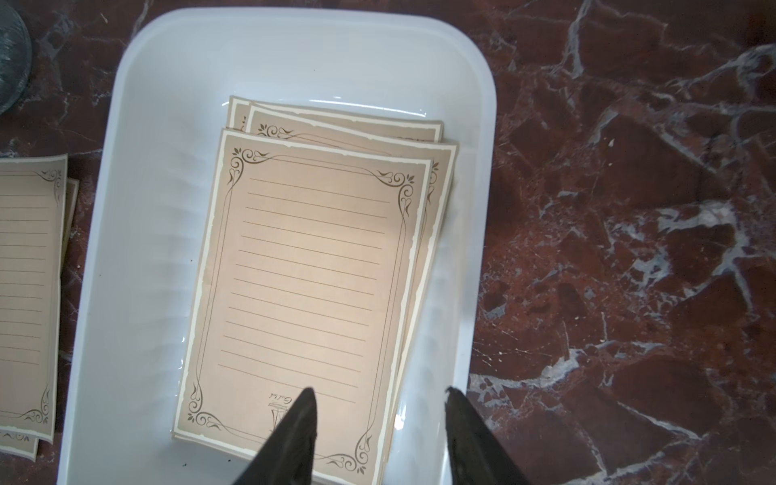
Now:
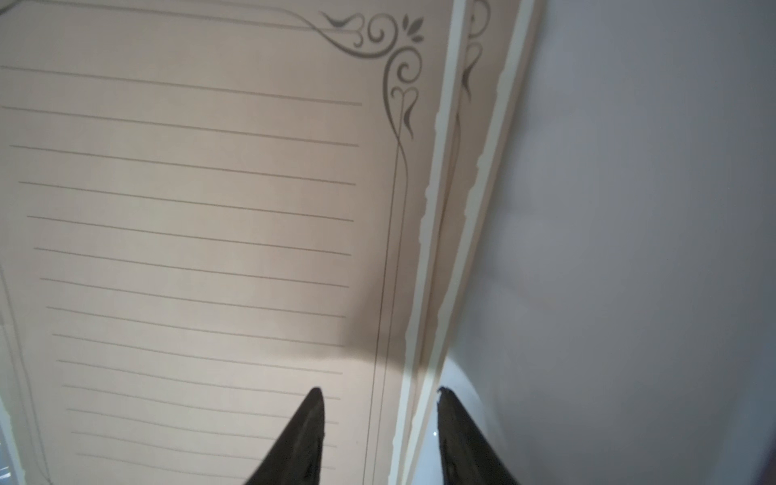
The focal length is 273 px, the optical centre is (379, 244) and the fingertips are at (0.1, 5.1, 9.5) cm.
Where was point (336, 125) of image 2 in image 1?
[378, 209]
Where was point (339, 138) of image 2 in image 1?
[379, 214]
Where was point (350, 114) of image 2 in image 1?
[385, 205]
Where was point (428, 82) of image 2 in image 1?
[415, 197]
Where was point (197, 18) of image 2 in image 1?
[332, 169]
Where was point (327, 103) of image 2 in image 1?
[376, 201]
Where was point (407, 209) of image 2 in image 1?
[404, 245]
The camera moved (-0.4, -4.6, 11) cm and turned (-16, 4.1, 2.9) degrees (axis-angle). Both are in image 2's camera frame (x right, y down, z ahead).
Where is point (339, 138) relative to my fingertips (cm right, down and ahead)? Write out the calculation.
Match in image 1: (379, 214)
Lens distortion: small, but non-square pixels can throw off triangulation
Estimated depth ≈ 8.9 cm
Right of the camera ≈ -1.3 cm
Down from the camera ≈ -3.2 cm
From the fingertips = (right, down, depth) − fingertips = (-1.3, -3.2, 8.9) − (0.1, 5.1, 9.5) = (-1.4, -8.3, -0.6) cm
Would the fingertips close on that exact spot? no
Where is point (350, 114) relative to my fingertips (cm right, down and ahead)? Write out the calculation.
Match in image 1: (385, 205)
Lens distortion: small, but non-square pixels can throw off triangulation
Estimated depth ≈ 8.7 cm
Right of the camera ≈ -0.9 cm
Down from the camera ≈ -3.8 cm
From the fingertips = (right, down, depth) − fingertips = (-0.9, -3.8, 8.7) − (0.1, 5.1, 9.5) = (-1.0, -8.9, -0.8) cm
Would the fingertips close on that exact spot? no
